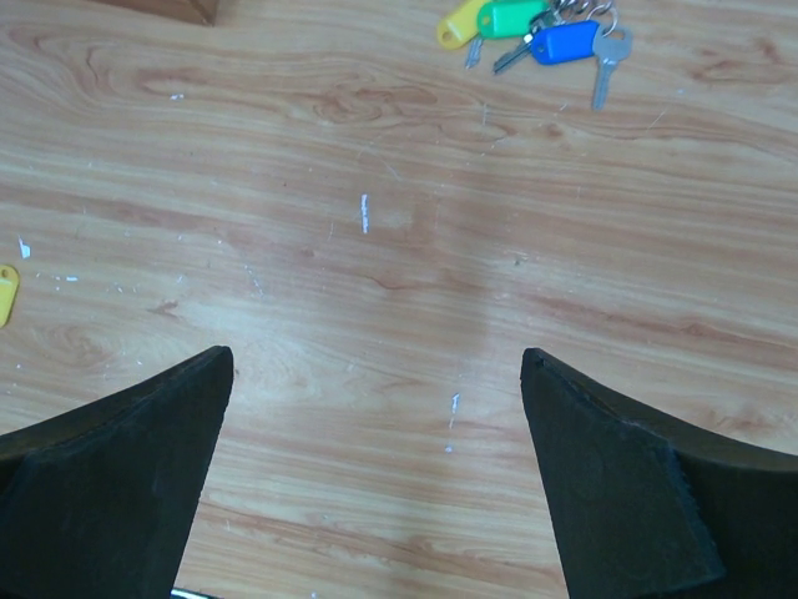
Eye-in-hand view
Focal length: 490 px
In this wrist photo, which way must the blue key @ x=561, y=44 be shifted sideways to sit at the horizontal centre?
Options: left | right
left

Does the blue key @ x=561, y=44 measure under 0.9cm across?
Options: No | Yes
No

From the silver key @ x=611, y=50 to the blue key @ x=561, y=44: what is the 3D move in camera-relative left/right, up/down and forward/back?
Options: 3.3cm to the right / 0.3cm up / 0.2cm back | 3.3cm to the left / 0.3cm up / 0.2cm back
3.3cm to the left / 0.3cm up / 0.2cm back

